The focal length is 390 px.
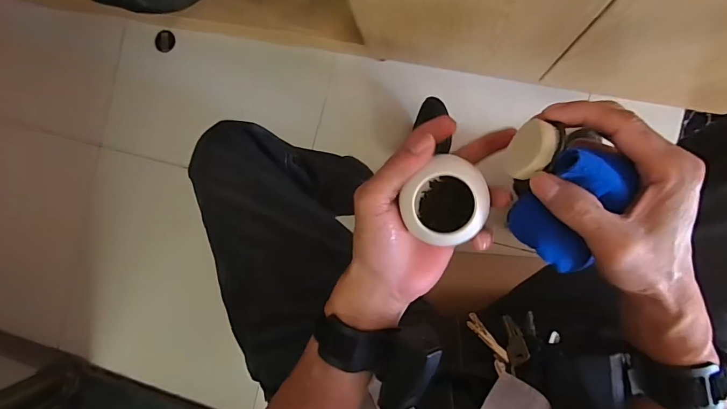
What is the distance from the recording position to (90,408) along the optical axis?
1.034 metres

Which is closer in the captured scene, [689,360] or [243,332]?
[689,360]

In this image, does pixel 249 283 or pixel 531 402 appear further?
pixel 249 283

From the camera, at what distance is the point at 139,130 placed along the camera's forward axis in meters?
1.063

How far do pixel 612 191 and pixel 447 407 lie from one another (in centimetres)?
24.4

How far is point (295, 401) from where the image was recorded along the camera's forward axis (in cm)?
31.3

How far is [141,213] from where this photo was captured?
104.4 cm

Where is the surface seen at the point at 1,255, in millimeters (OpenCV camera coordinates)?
(-1201, 171, 1309)

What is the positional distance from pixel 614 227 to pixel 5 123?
5.822 feet

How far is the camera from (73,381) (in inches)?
40.50

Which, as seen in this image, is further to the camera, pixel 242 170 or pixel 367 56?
pixel 367 56

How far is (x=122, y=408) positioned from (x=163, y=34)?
990mm

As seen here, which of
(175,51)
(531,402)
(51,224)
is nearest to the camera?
(531,402)

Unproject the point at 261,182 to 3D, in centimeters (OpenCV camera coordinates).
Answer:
(-12.8, -2.7, 49.2)

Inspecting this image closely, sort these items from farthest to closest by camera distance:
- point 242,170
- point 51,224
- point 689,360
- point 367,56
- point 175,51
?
1. point 51,224
2. point 175,51
3. point 367,56
4. point 242,170
5. point 689,360

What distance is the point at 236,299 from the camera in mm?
466

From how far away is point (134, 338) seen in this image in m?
1.053

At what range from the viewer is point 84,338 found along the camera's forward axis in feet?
3.441

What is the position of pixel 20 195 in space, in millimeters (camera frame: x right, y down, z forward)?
(-1171, -30, 1344)

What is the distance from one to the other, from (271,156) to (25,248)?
1364 mm

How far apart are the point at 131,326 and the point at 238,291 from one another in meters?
0.791

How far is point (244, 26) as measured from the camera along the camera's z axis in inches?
39.82

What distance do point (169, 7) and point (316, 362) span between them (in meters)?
0.930
